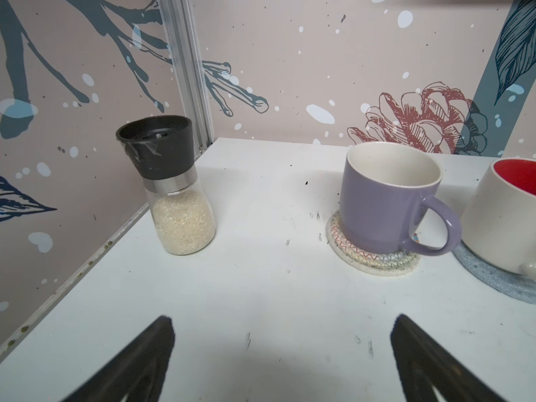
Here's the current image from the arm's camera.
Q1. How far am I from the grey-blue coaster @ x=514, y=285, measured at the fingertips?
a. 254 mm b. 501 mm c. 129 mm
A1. a.

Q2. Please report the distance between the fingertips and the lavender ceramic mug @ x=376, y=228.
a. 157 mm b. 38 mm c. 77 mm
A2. a.

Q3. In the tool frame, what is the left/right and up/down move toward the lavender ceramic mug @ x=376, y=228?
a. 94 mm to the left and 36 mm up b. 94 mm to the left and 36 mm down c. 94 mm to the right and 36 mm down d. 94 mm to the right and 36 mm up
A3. c.

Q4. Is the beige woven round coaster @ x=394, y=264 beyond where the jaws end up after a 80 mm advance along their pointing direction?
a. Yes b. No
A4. a.

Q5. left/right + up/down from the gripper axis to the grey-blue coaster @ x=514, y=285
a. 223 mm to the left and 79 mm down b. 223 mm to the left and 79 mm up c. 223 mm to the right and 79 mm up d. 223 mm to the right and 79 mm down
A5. d.

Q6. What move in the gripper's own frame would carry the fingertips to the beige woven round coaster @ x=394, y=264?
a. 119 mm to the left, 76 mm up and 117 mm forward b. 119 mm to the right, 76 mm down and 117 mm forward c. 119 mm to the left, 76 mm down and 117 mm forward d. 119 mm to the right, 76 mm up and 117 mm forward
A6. b.

